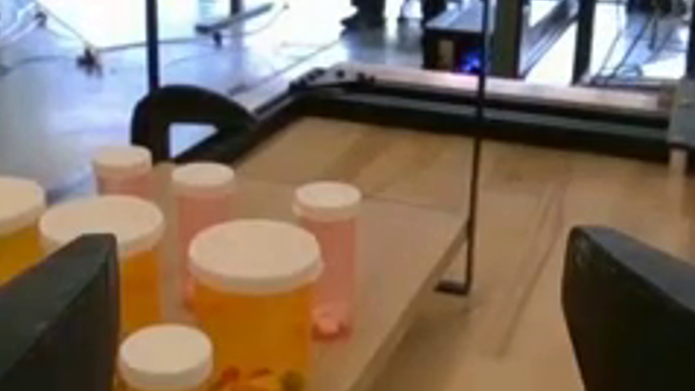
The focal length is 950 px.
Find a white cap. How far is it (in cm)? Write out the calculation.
Position in the image: (255, 258)
Edge pixels: (191, 256), (319, 256)
Span in the image = 319 - 191 = 128 px
Real span ≈ 4.4 cm
Depth = focal length · real span / span in the image = 950 · 4.4 / 128 = 32.7 cm
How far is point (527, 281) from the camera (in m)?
0.541
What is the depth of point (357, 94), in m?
0.846
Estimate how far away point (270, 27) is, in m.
4.097
